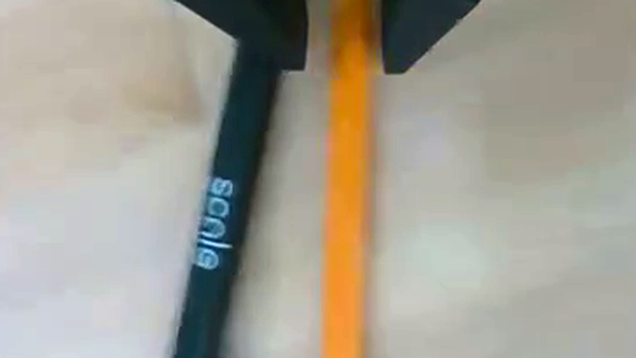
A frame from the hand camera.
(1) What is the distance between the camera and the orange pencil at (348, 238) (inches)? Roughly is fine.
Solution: Close to 4 inches.
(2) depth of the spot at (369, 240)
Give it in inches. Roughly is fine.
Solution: It's about 4 inches away.
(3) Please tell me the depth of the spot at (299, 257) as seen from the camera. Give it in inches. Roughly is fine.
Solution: Roughly 4 inches from the viewpoint.
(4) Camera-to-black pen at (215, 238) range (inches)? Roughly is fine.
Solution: Its depth is about 5 inches.
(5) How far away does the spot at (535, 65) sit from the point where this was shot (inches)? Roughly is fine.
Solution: Roughly 4 inches from the viewpoint.
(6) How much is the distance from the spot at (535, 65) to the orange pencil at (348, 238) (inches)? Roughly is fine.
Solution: Best guess: 2 inches.
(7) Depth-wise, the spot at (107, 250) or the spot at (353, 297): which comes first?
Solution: The spot at (353, 297), it seems.
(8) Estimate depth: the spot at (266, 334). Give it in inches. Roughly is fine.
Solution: Looks like 5 inches.
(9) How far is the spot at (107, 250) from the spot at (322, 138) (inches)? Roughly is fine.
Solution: 2 inches
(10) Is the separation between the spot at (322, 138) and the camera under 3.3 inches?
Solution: No.
